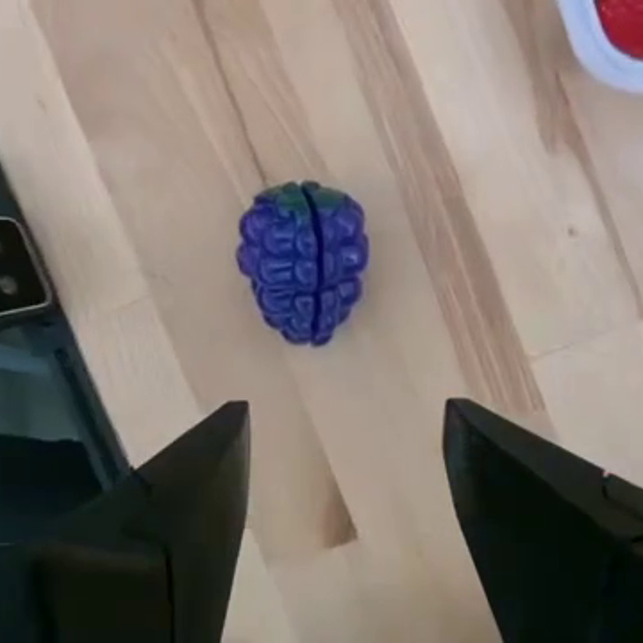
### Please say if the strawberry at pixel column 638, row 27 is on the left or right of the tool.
Right!

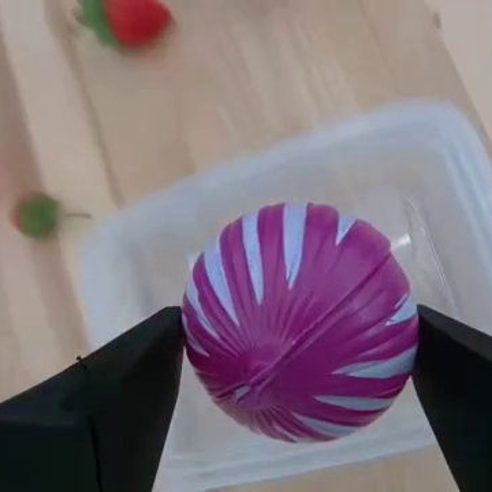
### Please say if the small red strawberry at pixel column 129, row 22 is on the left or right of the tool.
Left!

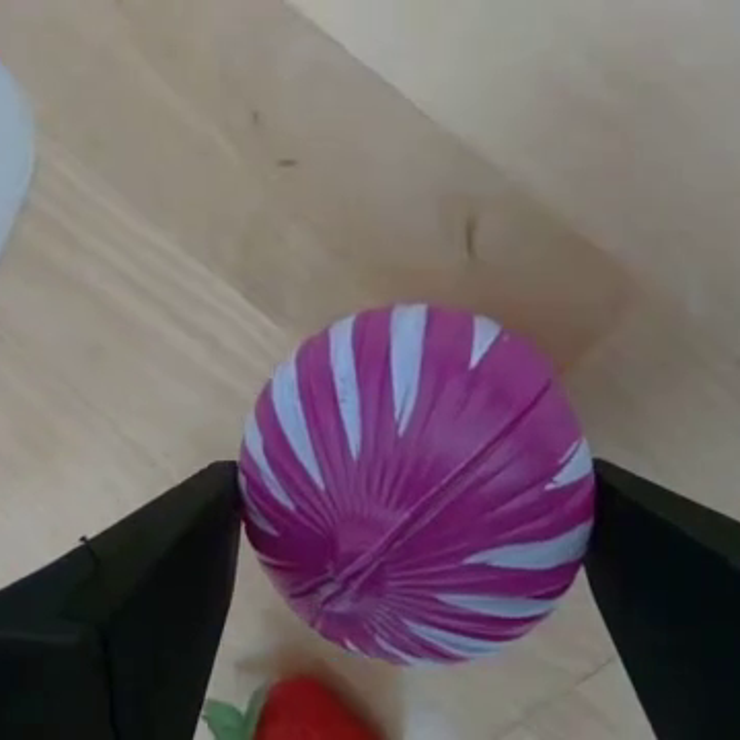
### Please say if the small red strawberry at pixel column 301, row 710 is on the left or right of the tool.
Left!

